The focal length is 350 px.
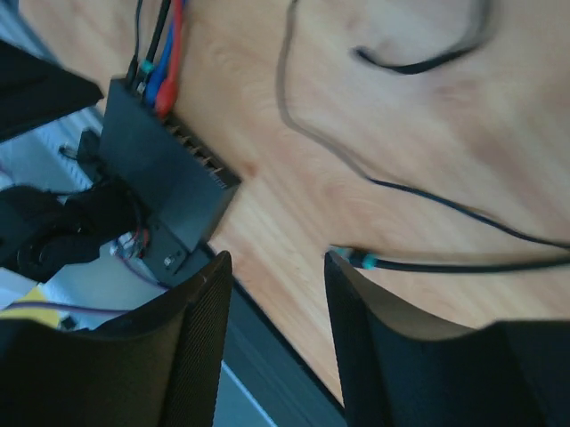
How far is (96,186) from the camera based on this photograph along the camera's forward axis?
390 mm

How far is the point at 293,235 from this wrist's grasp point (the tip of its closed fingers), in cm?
16.0

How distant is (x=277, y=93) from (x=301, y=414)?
362 millimetres

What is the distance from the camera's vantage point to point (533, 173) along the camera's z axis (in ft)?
0.629

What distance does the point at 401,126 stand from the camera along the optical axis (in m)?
0.221

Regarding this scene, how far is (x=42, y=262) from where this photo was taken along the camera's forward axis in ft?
1.032

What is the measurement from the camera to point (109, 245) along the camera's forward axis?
50.9 cm

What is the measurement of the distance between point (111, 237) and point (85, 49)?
0.672 ft

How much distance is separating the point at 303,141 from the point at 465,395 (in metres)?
0.236

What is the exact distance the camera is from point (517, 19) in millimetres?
170

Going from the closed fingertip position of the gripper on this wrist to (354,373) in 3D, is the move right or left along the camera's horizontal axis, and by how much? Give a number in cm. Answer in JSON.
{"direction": "right", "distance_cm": 1.9}

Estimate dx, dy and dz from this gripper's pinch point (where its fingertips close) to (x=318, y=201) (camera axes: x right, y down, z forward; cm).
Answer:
(3.1, -2.9, 13.0)

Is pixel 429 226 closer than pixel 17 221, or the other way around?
pixel 429 226

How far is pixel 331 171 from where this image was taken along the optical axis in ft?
0.858

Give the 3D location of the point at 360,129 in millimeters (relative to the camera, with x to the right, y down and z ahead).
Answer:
(54, -57, 237)

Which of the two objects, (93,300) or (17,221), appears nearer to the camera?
(17,221)

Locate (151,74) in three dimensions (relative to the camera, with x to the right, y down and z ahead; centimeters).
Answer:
(-11.6, -12.4, 30.8)

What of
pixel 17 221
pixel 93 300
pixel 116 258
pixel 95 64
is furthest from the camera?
pixel 93 300

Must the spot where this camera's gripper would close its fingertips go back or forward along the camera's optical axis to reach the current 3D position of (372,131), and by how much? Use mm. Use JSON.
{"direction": "forward", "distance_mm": 83}

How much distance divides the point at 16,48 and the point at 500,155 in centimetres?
30.5

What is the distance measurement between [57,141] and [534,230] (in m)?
0.538

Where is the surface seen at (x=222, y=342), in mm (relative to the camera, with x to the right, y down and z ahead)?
(-21, 46, 120)

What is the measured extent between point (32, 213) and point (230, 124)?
7.87 inches

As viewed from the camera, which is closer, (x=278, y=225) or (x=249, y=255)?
(x=278, y=225)

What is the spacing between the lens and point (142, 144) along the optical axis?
337 mm

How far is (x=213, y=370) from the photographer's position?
10.3 cm

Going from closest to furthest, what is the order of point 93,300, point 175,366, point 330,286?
point 175,366 < point 330,286 < point 93,300
